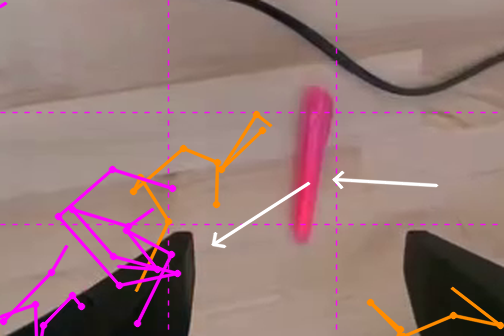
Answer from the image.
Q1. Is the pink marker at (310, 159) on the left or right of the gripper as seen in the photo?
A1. right

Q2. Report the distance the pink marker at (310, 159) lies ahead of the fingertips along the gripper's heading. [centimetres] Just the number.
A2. 15.2

